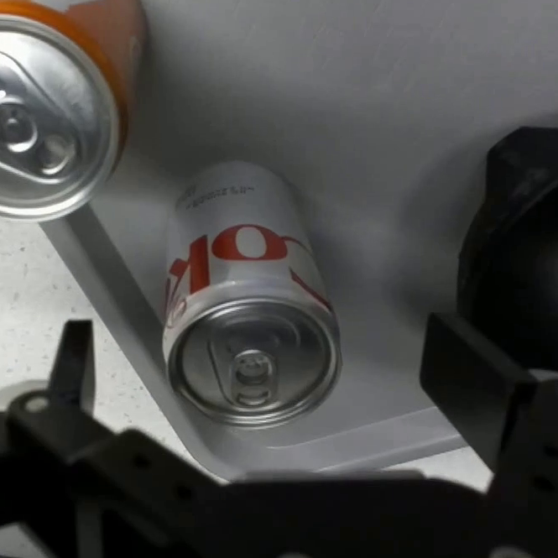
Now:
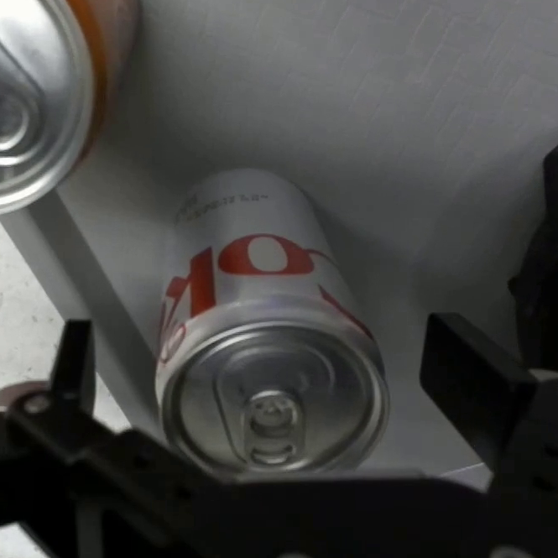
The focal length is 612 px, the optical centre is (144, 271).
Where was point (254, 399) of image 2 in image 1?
[239, 356]
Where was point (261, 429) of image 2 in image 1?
[244, 378]
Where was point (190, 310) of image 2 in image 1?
[190, 288]
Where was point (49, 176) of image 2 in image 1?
[84, 192]
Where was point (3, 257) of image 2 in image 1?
[28, 234]
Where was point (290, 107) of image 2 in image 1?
[274, 108]
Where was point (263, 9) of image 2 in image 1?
[251, 27]
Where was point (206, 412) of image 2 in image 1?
[202, 367]
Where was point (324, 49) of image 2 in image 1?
[303, 60]
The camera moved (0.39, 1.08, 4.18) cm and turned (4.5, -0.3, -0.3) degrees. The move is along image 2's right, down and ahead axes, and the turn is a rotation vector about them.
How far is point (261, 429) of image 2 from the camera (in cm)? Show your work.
Match in image 1: (244, 378)
Lens distortion: small
Without the rotation = (244, 378) rotated by (-4.5, 0.3, 0.3) degrees = (248, 429)
Shift in x = 248 - 261 = -13 px
Pixels from centre = 248 - 144 = 104 px
Depth = (focal length * move right - pixels from centre * move ahead) / shift = (612 * 0.39 - 104 * 4.18) / (-13) = (238.68 - 434.72) / (-13) = -196.04 / (-13) = 15.1 cm
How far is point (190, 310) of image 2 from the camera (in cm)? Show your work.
Match in image 1: (190, 288)
Lens distortion: small
Without the rotation = (190, 288) rotated by (-4.5, 0.3, 0.3) degrees = (193, 337)
Shift in y = 337 - 310 = 27 px
Pixels from centre = 337 - 271 = 66 px
Depth = (focal length * move down - pixels from centre * move ahead) / shift = (612 * 1.08 - 66 * 4.18) / 27 = (660.96 - 275.88) / 27 = 385.08 / 27 = 14.3 cm
